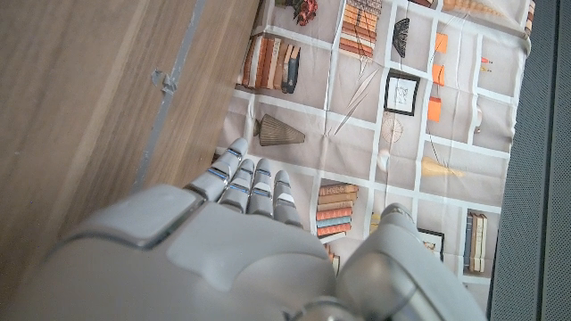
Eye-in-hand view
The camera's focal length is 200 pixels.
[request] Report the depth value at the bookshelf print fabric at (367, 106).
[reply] Roughly 55.4 cm.
